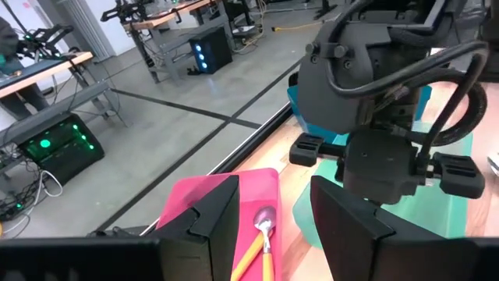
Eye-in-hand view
1. Is the orange-handled metal spoon at (263,221) within a radius of 43 cm around the gripper fingertips? Answer yes or no.
yes
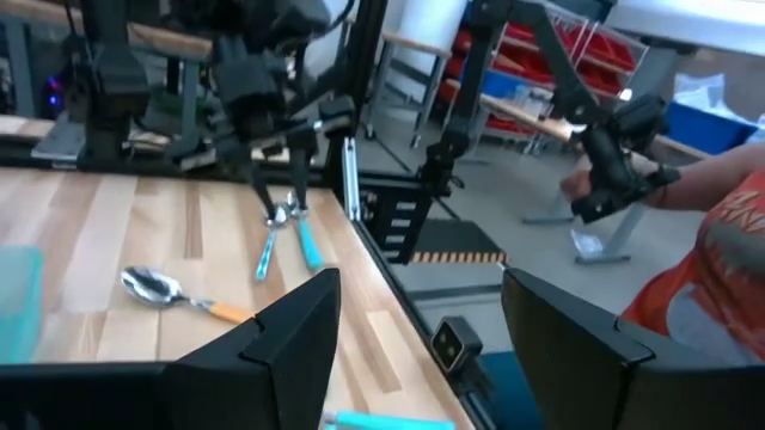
2. Is the teal tray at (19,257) within a radius of 30 cm around the gripper fingertips? Answer yes or no.
no
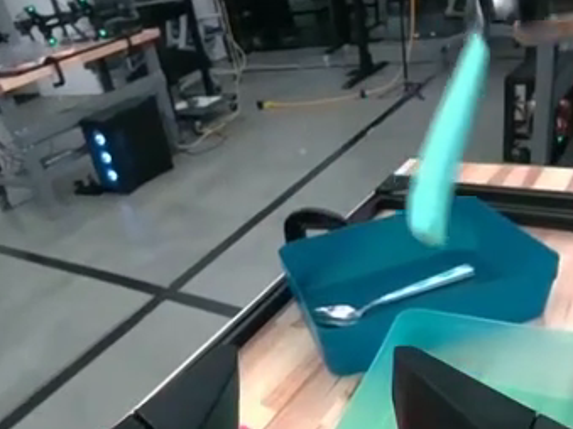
3. Is the teal tray at (562,370) within a radius of 30 cm around the gripper fingertips? Answer yes or no.
no
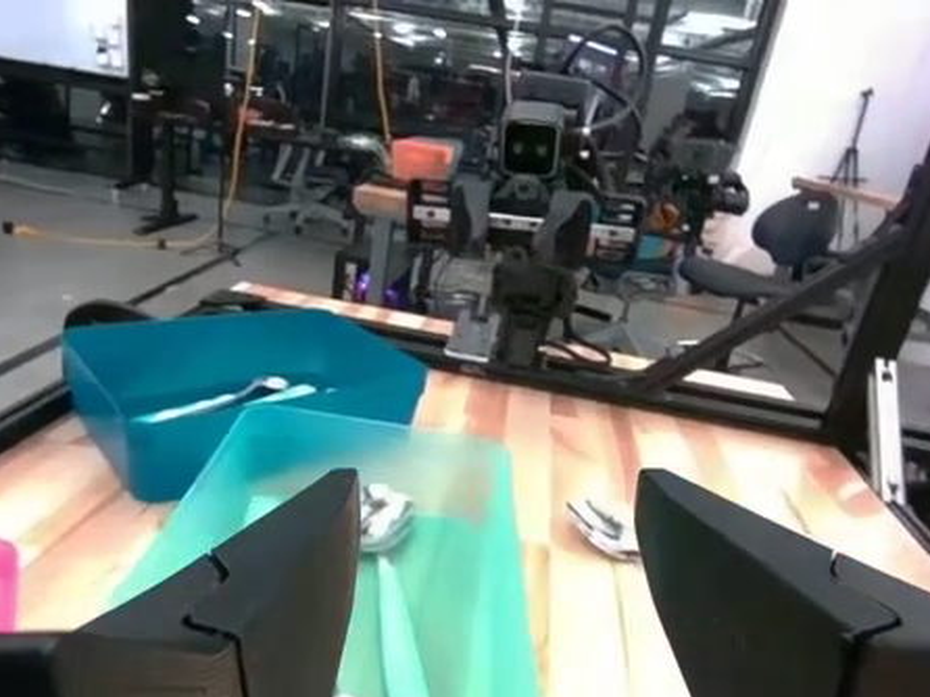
4. Is the teal handle at (403,670) within a radius of 50 cm around the gripper fingertips? Answer yes or no.
yes
